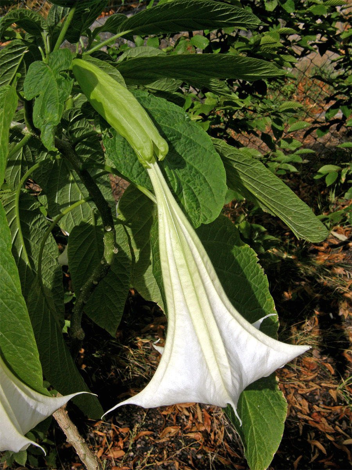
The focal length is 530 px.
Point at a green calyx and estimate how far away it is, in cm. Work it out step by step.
Position in the image: (120, 110)
Opposite edges: (74, 58), (162, 158)
Span in the image = √((162 - 74)² + (158 - 58)²) = 133 px
True span ≈ 9.2 cm
Depth = focal length × true span / span in the image = 530 × 9.2 / 133 = 36.7 cm
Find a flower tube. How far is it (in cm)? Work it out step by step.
Position in the image: (202, 324)
Opposite edges: (155, 162), (239, 418)
Span in the image = √((239 - 155)² + (418 - 162)²) = 269 px
True span ≈ 18.4 cm
Depth = focal length × true span / span in the image = 530 × 18.4 / 269 = 36.3 cm
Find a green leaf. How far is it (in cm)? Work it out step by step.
Position in the image: (196, 67)
Opposite edges: (117, 67), (279, 69)
Span in the image = √((279 - 117)² + (69 - 67)²) = 162 px
True span ≈ 14.1 cm
Depth = focal length × true span / span in the image = 530 × 14.1 / 162 = 46.1 cm
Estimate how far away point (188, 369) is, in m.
0.36
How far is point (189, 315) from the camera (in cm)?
36.1
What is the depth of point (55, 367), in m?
0.49
